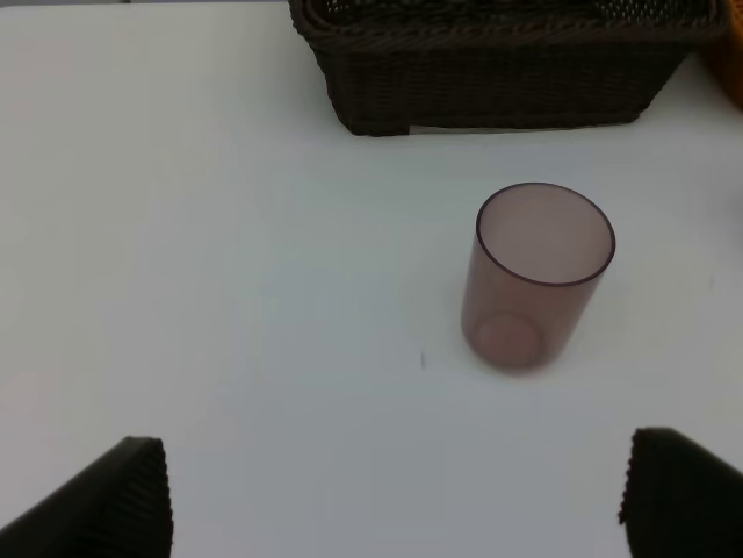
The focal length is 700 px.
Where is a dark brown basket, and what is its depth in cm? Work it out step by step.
Position in the image: (403, 63)
Opposite edges: (320, 68), (675, 68)
Size in pixels = 675 - 320 = 355 px
Actual size ≈ 24.6 cm
Distance = focal length * actual size / size in pixels = 700 * 24.6 / 355 = 48.5 cm
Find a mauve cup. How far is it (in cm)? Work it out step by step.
Position in the image: (546, 243)
Opposite edges: (480, 355), (570, 190)
Size in pixels = sqrt((570 - 480)^2 + (355 - 190)^2) = 188 px
Actual size ≈ 10.5 cm
Distance = focal length * actual size / size in pixels = 700 * 10.5 / 188 = 39.1 cm
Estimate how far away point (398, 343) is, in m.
0.42
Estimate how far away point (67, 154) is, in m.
0.50
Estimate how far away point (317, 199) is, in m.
0.49
